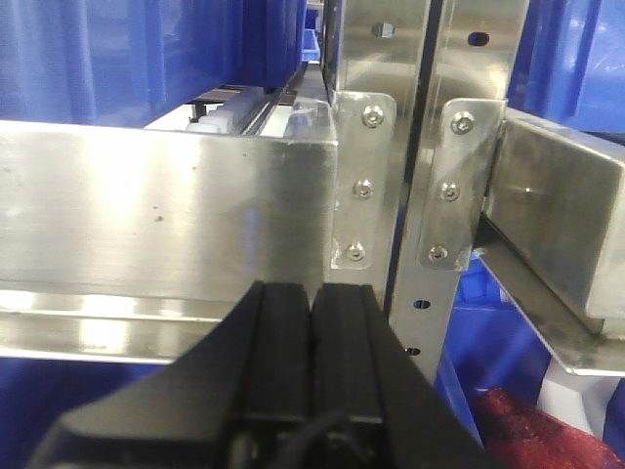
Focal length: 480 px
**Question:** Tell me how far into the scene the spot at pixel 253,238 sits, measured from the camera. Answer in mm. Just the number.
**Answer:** 195

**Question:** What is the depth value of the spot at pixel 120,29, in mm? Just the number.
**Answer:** 254

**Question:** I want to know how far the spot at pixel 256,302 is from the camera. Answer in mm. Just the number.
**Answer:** 110

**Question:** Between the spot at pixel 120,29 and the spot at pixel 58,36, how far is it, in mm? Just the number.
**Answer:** 51

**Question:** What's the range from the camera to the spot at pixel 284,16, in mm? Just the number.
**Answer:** 718

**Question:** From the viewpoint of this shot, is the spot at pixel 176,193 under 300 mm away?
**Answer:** yes

